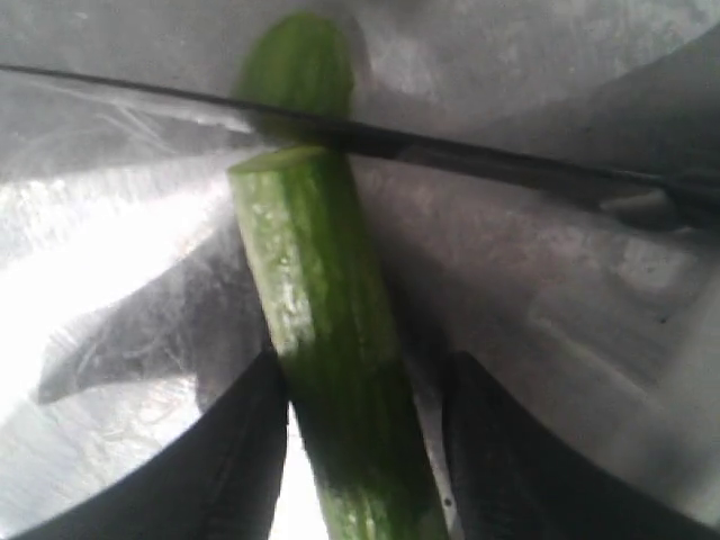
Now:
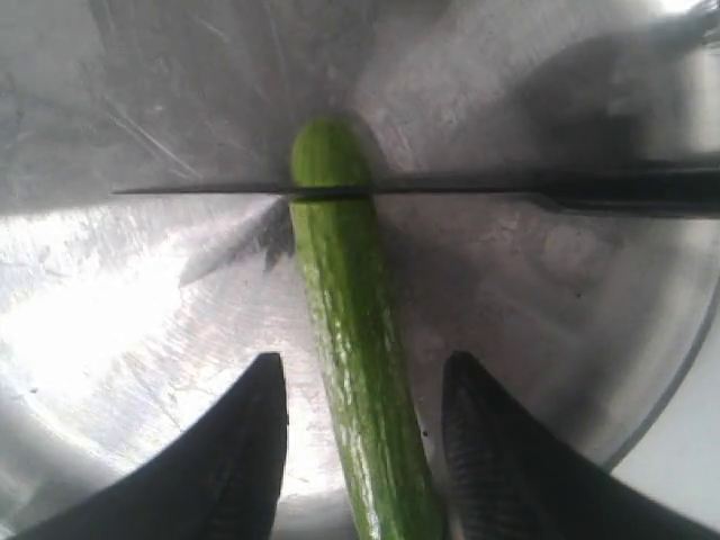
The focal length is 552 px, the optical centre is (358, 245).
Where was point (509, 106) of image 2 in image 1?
[596, 52]
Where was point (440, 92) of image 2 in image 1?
[499, 27]
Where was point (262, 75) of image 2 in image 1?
out of view
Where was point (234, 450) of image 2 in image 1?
on the gripper
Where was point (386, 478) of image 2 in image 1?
out of view
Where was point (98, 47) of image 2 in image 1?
out of view
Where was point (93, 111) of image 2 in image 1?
out of view
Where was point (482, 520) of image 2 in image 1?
on the gripper
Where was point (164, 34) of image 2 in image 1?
out of view
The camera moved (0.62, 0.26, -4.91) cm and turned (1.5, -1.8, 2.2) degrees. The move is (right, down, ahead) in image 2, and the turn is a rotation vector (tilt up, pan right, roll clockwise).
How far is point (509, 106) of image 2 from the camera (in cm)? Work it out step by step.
In image 1: (596, 52)
Lens distortion: small
With the camera's turn undone = (596, 52) rotated by (-1.5, 1.8, -2.2) degrees = (607, 56)
Disparity in x = 607 - 509 = 98 px
Pixels from centre = 607 - 358 = 249 px
Depth = (focal length * move right - pixels from centre * move ahead) / disparity = (552 * 0.62 - 249 * (-4.91)) / 98 = (342.24 - (-1222.59)) / 98 = 1564.83 / 98 = 16.0 cm
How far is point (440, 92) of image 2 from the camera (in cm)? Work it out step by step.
In image 1: (499, 27)
Lens distortion: small
With the camera's turn undone = (499, 27) rotated by (-1.5, 1.8, -2.2) degrees = (508, 36)
Disparity in x = 508 - 440 = 68 px
Pixels from centre = 508 - 358 = 150 px
Depth = (focal length * move right - pixels from centre * move ahead) / disparity = (552 * 0.62 - 150 * (-4.91)) / 68 = (342.24 - (-736.5)) / 68 = 1078.74 / 68 = 15.9 cm
